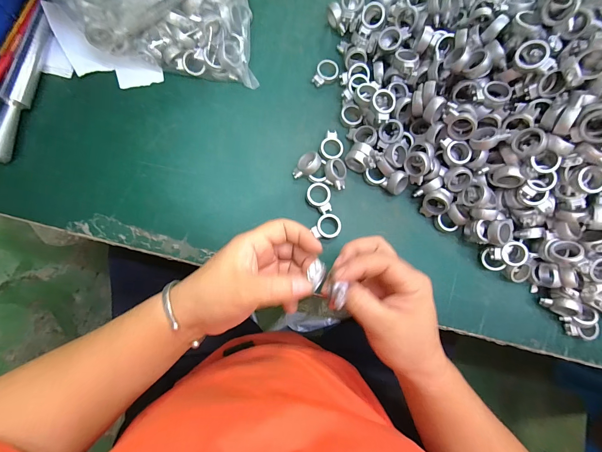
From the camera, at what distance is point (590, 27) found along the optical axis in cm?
26.1

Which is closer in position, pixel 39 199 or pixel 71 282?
pixel 39 199

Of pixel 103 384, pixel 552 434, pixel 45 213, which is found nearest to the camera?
pixel 103 384

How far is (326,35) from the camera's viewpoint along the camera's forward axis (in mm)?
360

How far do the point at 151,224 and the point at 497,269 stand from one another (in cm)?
37.2

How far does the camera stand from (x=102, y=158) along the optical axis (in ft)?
1.017

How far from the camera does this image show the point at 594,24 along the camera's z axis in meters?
0.259

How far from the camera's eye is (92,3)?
27.5cm

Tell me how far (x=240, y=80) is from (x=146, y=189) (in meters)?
0.160

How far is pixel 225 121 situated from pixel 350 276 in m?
0.224

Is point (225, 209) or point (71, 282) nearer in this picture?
point (225, 209)

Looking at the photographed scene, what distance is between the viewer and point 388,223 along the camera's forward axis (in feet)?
1.082

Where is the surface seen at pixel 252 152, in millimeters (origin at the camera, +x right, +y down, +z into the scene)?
(-54, -81, 327)

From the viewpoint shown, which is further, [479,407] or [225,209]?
[225,209]

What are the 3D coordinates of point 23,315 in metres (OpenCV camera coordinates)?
(-0.902, 0.292, 0.958)

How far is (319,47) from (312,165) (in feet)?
0.518

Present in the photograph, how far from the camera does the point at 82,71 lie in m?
0.315

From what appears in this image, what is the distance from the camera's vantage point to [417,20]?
0.324m

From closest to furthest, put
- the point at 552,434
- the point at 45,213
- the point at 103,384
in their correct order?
the point at 103,384 < the point at 45,213 < the point at 552,434

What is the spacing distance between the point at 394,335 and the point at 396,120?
0.736 feet

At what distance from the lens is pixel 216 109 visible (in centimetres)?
33.3

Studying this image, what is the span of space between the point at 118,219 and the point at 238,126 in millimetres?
160

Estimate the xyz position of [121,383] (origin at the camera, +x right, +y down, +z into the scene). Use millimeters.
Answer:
(-138, 121, 227)
